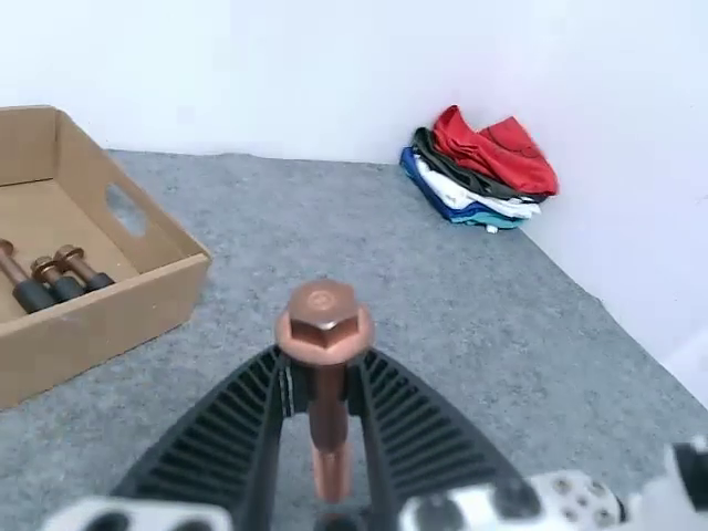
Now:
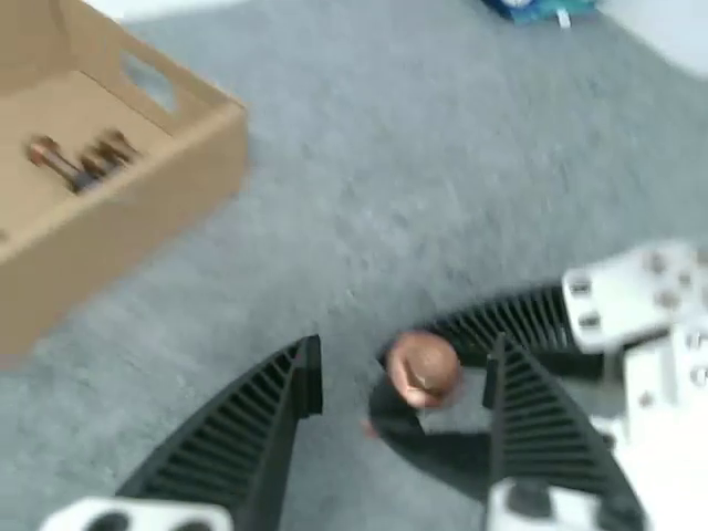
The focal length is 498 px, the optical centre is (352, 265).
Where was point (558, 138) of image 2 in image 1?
[476, 330]
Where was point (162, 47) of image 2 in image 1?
[142, 180]
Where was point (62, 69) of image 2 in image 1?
[42, 180]
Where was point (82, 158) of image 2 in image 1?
[35, 267]
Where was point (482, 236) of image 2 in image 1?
hidden
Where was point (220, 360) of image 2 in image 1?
hidden
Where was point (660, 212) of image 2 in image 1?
[557, 414]
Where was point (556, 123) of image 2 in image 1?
[476, 316]
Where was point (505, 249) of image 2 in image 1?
hidden
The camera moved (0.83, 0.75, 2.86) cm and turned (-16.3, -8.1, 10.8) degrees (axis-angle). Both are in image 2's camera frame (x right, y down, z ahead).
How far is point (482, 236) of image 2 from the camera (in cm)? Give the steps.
Match in image 1: hidden, so can't triangulate
Depth ≈ 37.3 cm
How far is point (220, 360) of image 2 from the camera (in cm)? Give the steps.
Match in image 1: hidden, so can't triangulate
Depth ≈ 28.2 cm
